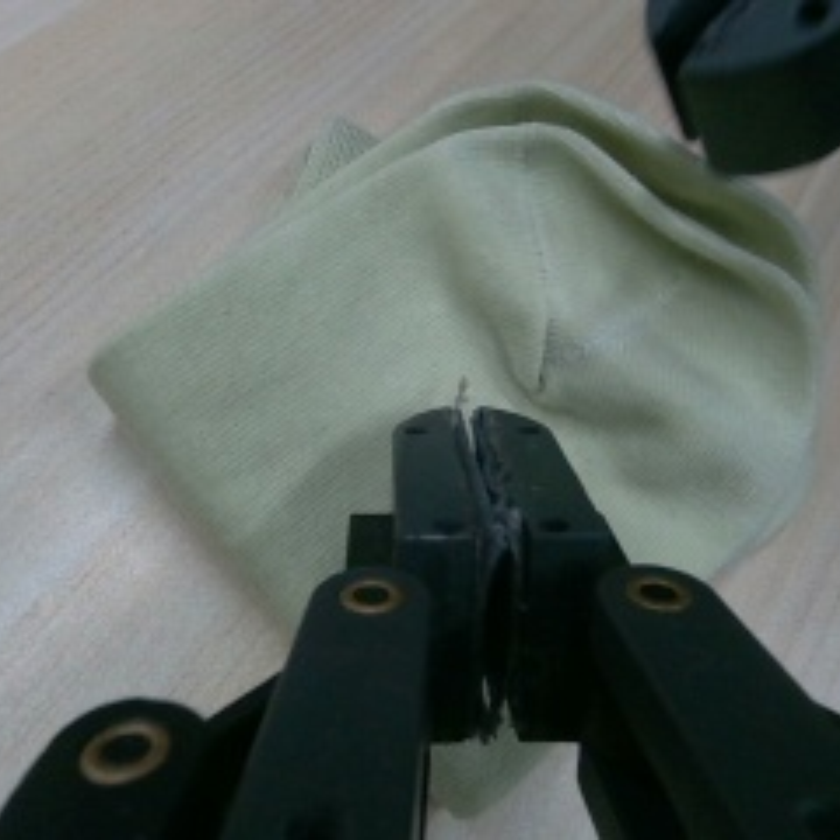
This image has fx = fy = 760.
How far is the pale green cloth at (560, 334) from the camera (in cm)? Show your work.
Real span ≈ 9.9 cm
Edge pixels: (100, 385), (813, 307)
Span in the image = √((813 - 100)² + (385 - 307)²) = 717 px
Distance from the camera = focal length · real span / span in the image = 760 · 9.9 / 717 = 10.5 cm
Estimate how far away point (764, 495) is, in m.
0.108
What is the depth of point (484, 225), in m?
0.105
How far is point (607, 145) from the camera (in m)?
0.111
